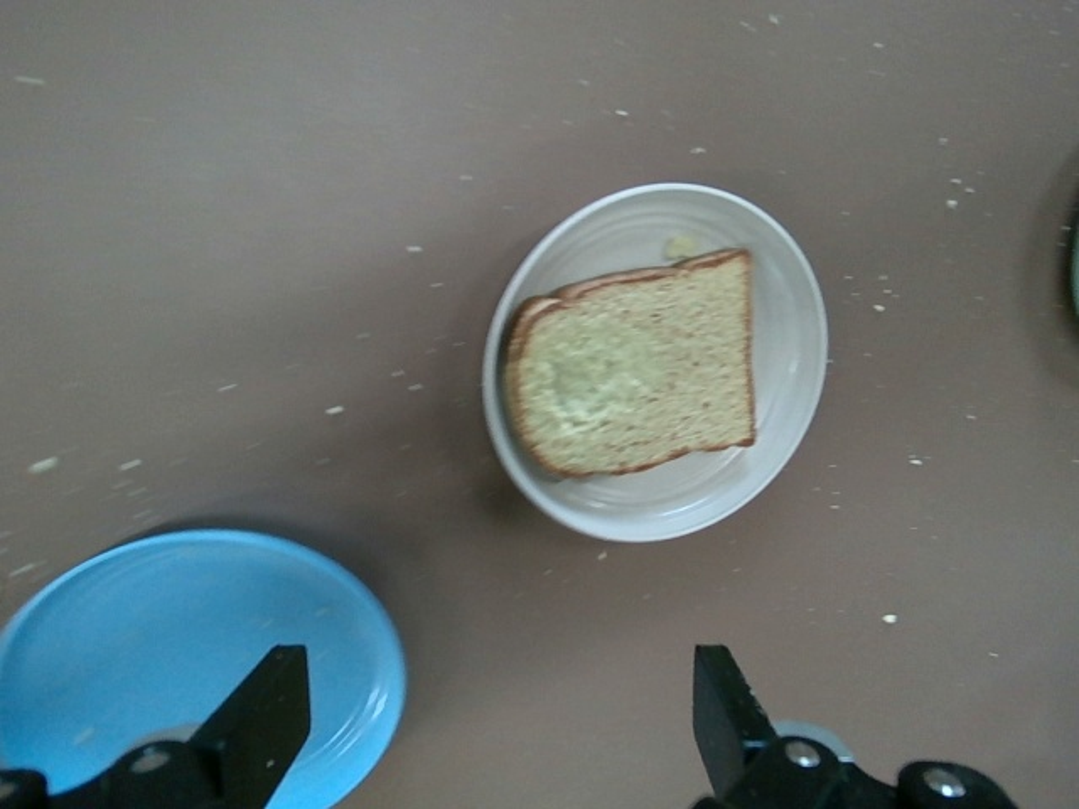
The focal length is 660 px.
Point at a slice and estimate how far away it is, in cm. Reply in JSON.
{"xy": [628, 378], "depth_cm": 35.5}
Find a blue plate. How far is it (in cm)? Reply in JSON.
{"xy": [125, 653], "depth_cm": 33.9}
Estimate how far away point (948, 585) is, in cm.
48.7
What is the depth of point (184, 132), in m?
0.29
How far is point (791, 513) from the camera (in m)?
0.43
